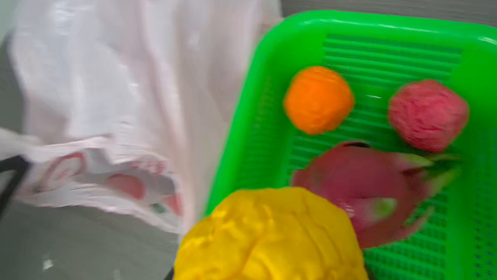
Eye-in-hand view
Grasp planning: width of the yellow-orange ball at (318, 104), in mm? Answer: ~69 mm
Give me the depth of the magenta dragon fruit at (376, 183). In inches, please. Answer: ~8.7 in
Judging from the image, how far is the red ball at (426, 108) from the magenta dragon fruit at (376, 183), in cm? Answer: ~9.6 cm
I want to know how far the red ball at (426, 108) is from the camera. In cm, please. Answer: ~26.1 cm
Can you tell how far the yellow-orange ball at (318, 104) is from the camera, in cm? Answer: ~27.8 cm
